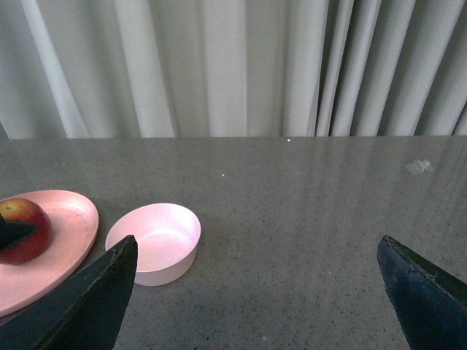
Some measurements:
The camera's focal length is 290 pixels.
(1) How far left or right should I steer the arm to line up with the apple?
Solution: Left: 29.0 cm
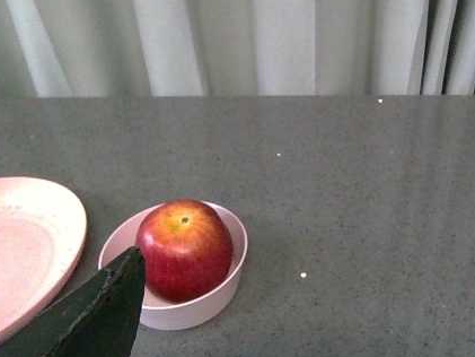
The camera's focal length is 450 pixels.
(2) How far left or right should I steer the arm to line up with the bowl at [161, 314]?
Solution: Left: 10.8 cm
